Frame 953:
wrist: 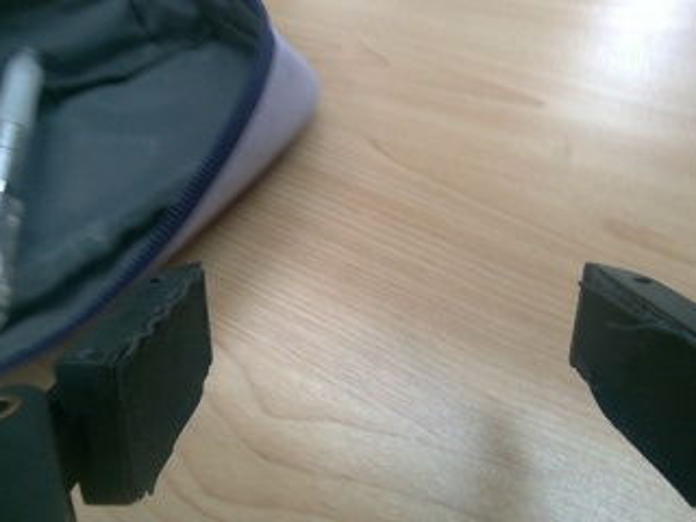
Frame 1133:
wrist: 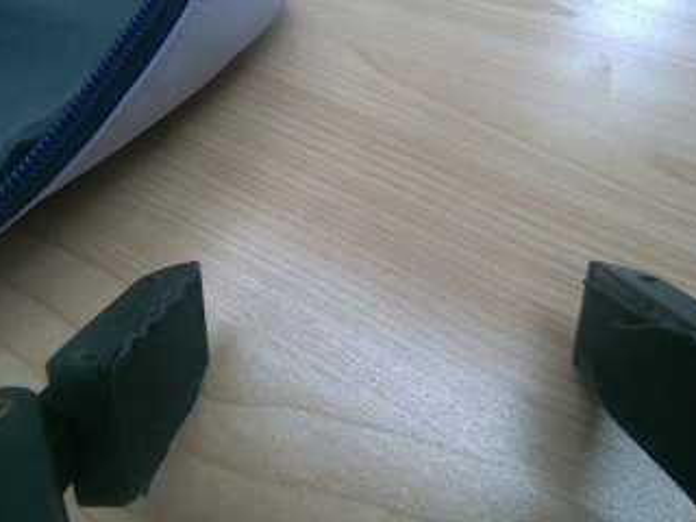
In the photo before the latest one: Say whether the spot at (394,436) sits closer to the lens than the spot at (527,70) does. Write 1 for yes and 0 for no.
1
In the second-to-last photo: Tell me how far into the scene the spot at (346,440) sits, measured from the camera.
12.9 cm.
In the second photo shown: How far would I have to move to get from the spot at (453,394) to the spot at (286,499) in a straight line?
3.9 cm.
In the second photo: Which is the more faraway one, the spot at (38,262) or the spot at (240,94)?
The spot at (240,94).
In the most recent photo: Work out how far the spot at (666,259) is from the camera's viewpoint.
11.3 cm.
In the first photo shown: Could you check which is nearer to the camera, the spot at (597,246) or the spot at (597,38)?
The spot at (597,246).
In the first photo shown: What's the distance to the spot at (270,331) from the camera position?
14.8 cm.
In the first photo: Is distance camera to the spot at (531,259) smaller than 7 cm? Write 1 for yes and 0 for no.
0
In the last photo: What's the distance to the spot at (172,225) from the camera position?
11.9 cm.
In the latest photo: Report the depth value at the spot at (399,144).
13.1 cm.
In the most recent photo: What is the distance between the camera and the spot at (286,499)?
8.9 cm.
